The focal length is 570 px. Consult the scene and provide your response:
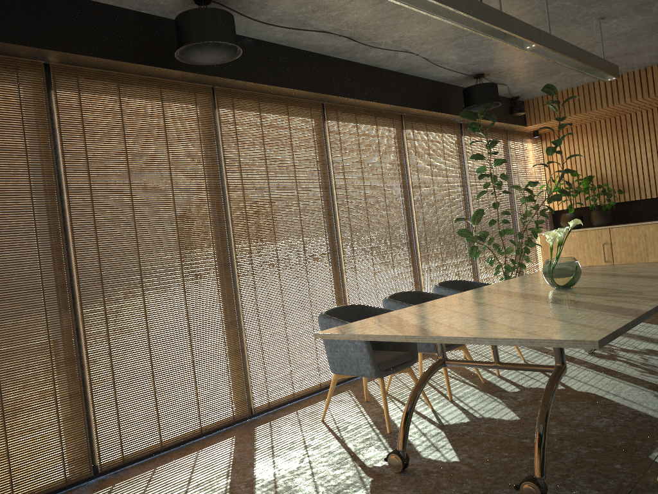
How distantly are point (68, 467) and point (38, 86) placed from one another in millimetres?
2724

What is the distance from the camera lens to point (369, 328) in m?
3.71

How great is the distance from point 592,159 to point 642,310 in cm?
750

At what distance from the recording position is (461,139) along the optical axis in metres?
8.36

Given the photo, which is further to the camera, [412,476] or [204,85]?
[204,85]

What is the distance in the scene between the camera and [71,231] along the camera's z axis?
4.19 metres

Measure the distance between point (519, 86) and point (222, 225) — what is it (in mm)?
5395

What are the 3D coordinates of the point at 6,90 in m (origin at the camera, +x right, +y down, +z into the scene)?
(-2.24, -1.09, 3.96)

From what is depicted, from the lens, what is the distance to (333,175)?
6299mm

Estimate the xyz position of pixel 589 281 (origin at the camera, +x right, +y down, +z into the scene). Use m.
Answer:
(2.22, 0.29, 4.85)

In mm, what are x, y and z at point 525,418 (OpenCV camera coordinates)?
(1511, 1314, 4372)

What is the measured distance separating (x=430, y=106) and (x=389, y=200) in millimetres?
1433

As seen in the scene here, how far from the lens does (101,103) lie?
14.5ft

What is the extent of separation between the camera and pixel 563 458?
3563 millimetres

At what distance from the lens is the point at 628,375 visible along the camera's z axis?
17.0 ft

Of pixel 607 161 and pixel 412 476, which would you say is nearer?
pixel 412 476

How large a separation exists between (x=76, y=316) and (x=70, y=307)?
3.5 inches

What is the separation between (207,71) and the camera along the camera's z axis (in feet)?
16.0

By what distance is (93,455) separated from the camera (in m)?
4.19

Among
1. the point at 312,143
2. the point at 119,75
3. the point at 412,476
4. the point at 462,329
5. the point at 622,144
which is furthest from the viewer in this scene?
the point at 622,144

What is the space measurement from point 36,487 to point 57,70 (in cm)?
296

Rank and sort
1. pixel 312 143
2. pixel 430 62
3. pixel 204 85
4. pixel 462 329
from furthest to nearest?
pixel 430 62 > pixel 312 143 > pixel 204 85 > pixel 462 329
